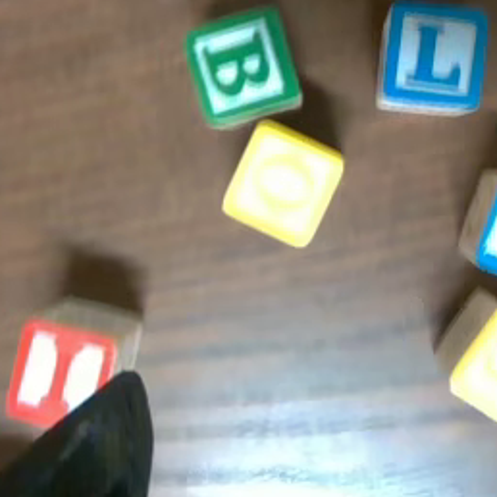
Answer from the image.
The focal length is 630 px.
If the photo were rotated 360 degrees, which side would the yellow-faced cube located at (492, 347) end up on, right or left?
right

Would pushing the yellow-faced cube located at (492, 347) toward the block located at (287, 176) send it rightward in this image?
no

